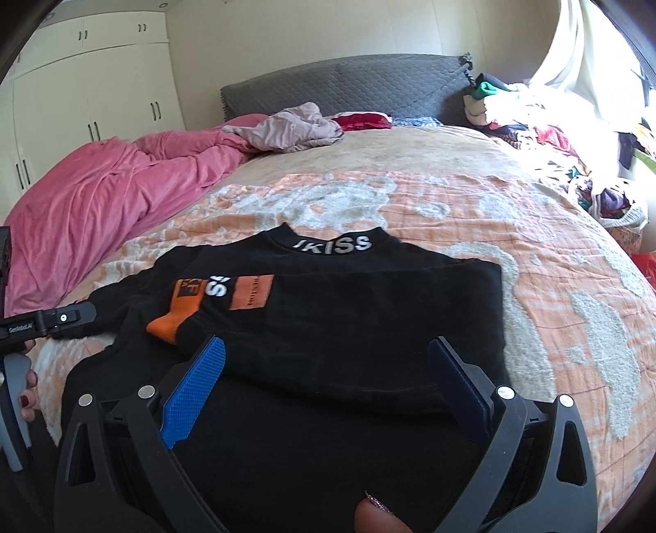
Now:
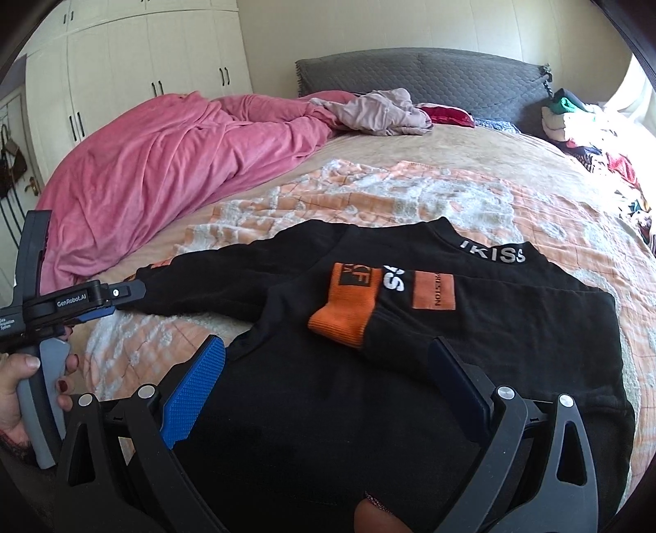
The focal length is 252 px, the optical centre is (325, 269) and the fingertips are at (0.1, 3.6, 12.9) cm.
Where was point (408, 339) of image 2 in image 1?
[204, 334]
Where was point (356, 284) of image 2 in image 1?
[188, 294]
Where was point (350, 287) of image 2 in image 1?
[184, 297]
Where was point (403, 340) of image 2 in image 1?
[200, 336]
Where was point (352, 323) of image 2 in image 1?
[172, 326]
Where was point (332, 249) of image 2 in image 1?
[184, 269]
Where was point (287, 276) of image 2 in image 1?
[149, 296]
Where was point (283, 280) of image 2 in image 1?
[144, 299]
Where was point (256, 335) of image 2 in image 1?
[115, 345]
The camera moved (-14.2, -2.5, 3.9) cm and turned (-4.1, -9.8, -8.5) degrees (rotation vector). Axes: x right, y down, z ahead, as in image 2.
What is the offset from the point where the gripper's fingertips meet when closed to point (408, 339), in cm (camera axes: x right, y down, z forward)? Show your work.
In image 1: (204, 334)
Lens distortion: too large to triangulate
Depth ≈ 18.1 cm
Right of the camera ≈ 6.3 cm
Down from the camera ≈ 5.4 cm
From the fingertips = (right, down, depth) - fingertips = (6.3, 5.4, 18.1) - (0.1, 3.6, 12.9) = (6.2, 1.8, 5.2) cm
Is that point where the fingertips would close? no
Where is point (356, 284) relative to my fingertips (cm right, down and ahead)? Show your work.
In image 1: (188, 294)
Lens distortion: too large to triangulate
Depth ≈ 24.0 cm
Right of the camera = (x - centre x) * depth / focal length = (356 - 325) * 24.0 / 252 = 3.0 cm
Down from the camera = (y - centre y) * depth / focal length = (284 - 269) * 24.0 / 252 = 1.4 cm
From the fingertips = (right, down, depth) - fingertips = (3.0, 1.4, 24.0) - (0.1, 3.6, 12.9) = (2.9, -2.2, 11.1) cm
Is that point where the fingertips would close? no
